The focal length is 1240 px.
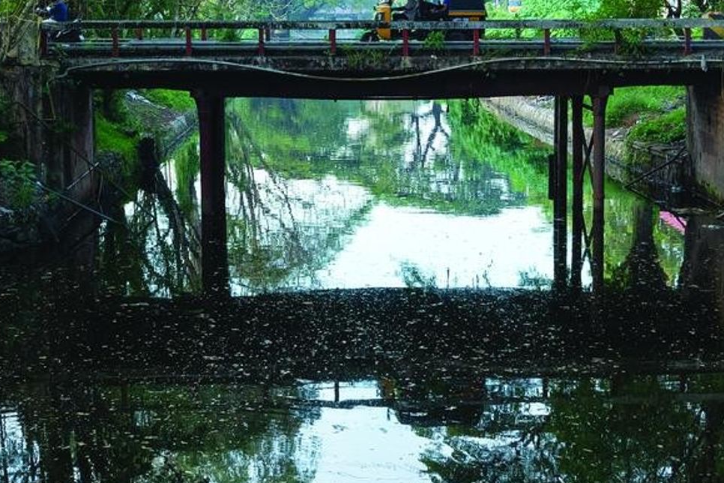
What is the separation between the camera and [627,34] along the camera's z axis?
21025 mm

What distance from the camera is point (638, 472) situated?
382 inches

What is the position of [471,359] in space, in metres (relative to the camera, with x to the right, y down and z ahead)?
(1.14, 1.21, 12.91)

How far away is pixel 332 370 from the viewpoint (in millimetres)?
12612

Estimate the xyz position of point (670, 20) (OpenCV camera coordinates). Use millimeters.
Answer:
(5151, -3679, 20322)

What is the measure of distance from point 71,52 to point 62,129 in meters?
1.35

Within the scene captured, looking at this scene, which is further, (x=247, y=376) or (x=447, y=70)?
(x=447, y=70)

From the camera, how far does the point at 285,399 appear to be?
38.1ft

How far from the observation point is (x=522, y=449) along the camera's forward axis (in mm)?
10298

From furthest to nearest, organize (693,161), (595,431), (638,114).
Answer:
1. (638,114)
2. (693,161)
3. (595,431)

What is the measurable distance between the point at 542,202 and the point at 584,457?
584 inches

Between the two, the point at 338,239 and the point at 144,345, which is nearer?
the point at 144,345

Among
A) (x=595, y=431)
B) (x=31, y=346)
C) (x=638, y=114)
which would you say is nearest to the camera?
(x=595, y=431)

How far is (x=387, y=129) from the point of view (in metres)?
43.2

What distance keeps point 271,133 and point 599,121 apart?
76.2 feet

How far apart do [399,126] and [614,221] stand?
74.8 ft

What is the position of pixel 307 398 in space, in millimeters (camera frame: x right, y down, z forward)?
(-492, 1437, 11631)

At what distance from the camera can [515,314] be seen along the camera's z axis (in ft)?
48.9

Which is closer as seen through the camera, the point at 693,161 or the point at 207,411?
the point at 207,411

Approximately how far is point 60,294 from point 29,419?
5486mm

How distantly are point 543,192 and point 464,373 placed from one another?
13969 mm

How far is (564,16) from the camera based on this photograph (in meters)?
46.7

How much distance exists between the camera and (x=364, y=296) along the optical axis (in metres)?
16.0
